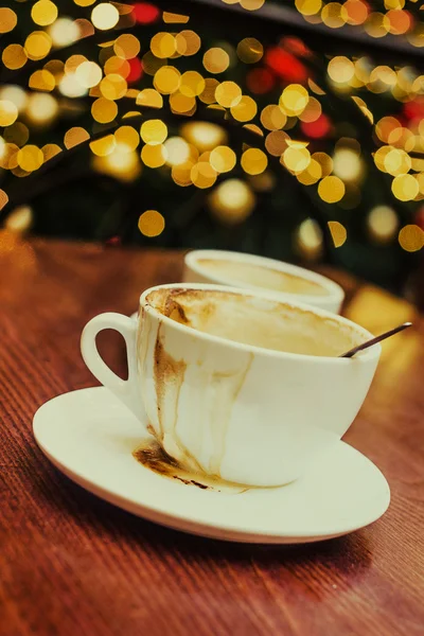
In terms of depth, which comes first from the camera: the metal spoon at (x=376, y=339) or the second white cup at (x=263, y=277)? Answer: The metal spoon
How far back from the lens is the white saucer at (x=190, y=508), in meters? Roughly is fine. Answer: 0.41 m
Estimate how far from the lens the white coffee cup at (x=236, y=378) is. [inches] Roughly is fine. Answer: 17 in
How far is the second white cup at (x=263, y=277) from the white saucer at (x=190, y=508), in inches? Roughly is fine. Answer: 14 in
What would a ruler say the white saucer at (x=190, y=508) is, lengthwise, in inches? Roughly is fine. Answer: 5 in
